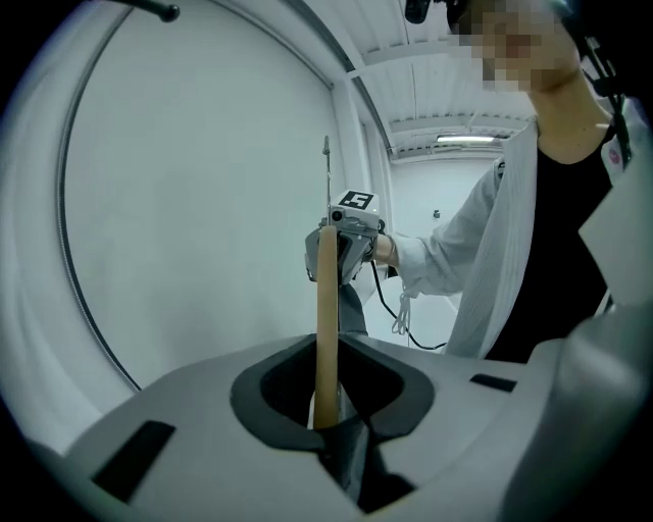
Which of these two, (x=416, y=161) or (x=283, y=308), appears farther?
(x=416, y=161)

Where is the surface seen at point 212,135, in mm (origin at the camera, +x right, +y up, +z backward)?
(-386, 430, -365)

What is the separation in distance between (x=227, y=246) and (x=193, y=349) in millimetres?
354

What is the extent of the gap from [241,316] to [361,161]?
1438mm

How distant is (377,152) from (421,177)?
102.13 inches

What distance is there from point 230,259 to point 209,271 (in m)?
0.082

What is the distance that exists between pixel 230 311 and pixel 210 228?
288mm

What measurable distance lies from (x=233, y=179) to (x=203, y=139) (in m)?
0.177

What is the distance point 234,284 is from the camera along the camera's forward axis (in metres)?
0.495

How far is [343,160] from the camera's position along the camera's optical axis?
4.141ft

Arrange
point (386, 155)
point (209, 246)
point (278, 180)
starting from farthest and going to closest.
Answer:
point (386, 155) > point (278, 180) > point (209, 246)

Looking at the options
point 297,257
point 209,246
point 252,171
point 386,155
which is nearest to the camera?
point 209,246

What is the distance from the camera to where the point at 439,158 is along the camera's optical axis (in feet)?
10.169

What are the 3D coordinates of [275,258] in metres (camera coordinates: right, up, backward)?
(-0.222, 0.010, -0.664)

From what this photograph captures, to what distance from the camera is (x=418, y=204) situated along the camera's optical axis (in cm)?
386.1

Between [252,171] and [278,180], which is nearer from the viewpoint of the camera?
[252,171]

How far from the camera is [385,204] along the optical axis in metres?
2.210

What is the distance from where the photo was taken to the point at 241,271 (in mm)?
521

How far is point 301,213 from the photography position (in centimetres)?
80.2

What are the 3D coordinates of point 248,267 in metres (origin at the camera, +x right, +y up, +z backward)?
(-0.293, -0.026, -0.546)

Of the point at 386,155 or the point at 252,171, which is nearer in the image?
the point at 252,171

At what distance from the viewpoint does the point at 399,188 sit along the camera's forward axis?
3948 millimetres

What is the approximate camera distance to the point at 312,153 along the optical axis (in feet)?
2.837
